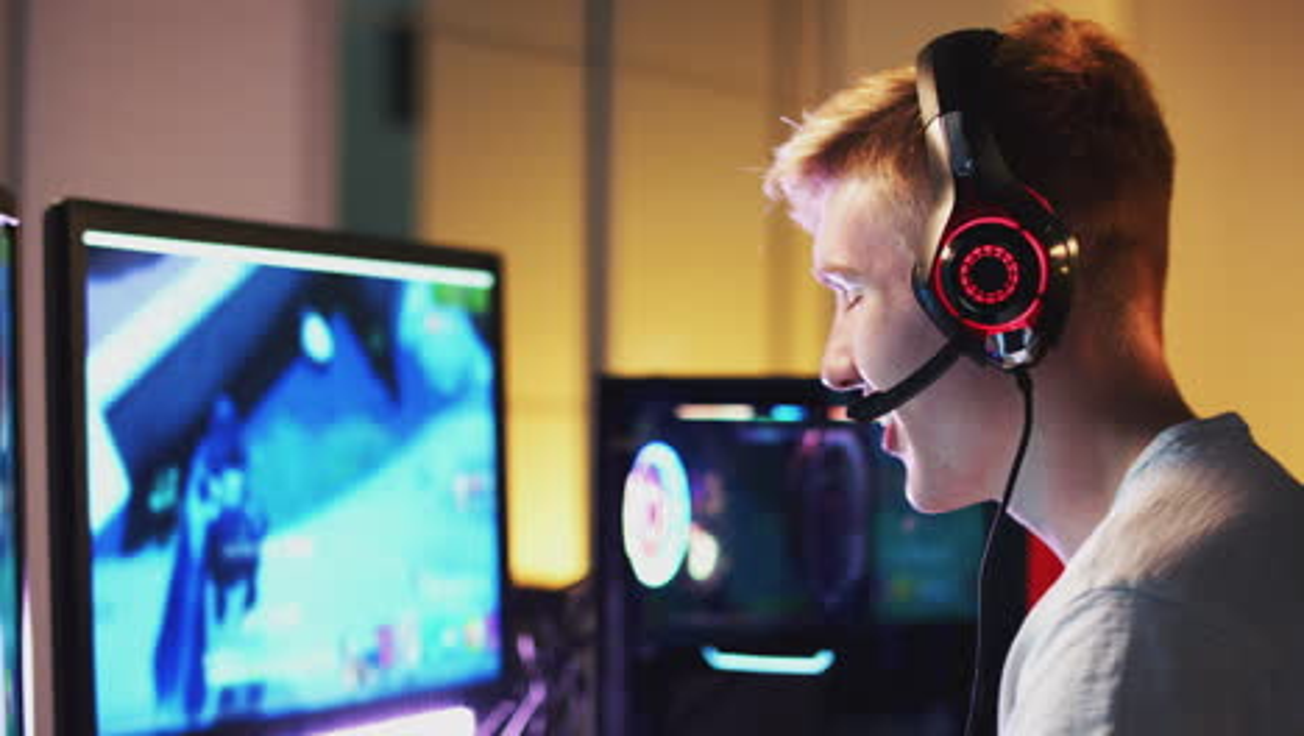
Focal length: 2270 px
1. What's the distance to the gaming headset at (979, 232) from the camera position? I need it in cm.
Roughly 118.3 cm
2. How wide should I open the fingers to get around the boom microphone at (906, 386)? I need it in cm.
Roughly 1.0 cm
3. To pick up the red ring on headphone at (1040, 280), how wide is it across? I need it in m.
Roughly 0.061 m
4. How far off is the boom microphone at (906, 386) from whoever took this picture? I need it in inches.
Roughly 49.1 in
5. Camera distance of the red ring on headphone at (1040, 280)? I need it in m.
Roughly 1.174 m
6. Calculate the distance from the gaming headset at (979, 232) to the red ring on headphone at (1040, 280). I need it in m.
Roughly 0.041 m
